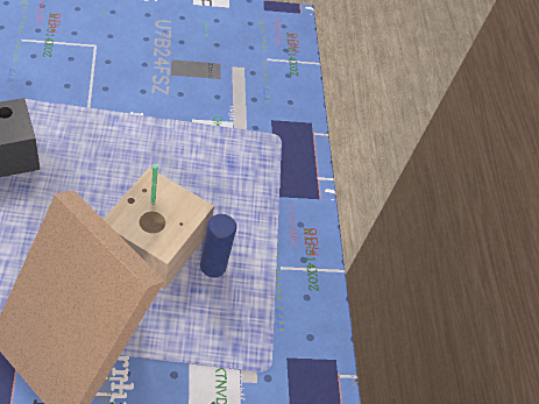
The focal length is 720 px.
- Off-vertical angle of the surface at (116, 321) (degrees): 30
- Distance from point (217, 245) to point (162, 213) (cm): 8
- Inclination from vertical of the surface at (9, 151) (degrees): 0
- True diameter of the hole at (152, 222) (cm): 3
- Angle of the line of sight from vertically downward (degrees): 37
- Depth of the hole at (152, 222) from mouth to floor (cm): 2
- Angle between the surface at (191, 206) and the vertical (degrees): 90
